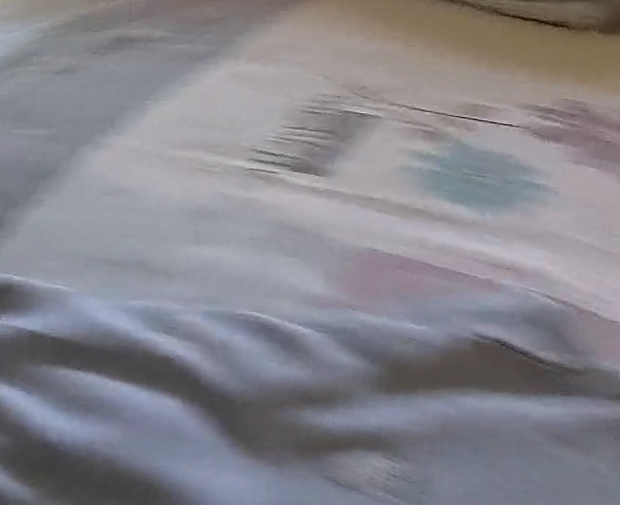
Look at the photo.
Input: How far does the camera sit from point column 165, row 315?
Output: About 0.262 m
Input: How far does the camera sit from point column 584, row 34?
Output: About 0.531 m
Input: How far does the camera sit from point column 226, row 95?
Output: About 0.445 m
Input: How far does the camera sit from point column 334, row 225?
Output: About 0.330 m
Input: How far does the camera sit from point column 434, row 449?
Output: About 0.212 m
